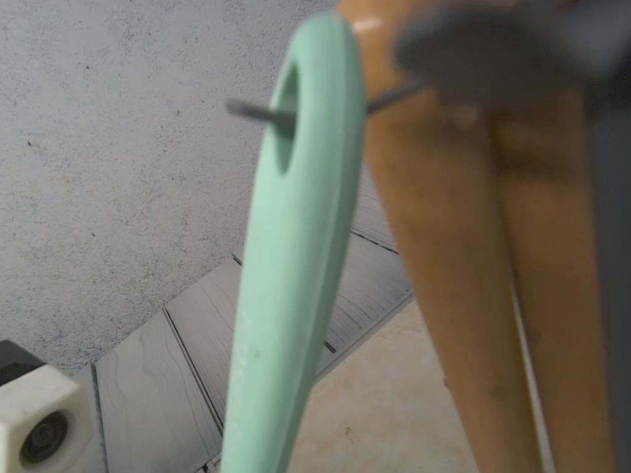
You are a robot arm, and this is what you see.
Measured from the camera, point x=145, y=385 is 22 inches away.
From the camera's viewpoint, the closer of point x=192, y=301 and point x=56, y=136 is point x=56, y=136.
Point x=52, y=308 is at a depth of 19 inches.
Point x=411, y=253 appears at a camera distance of 4 inches.
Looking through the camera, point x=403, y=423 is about 20 inches away.
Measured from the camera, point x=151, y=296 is 22 inches away.
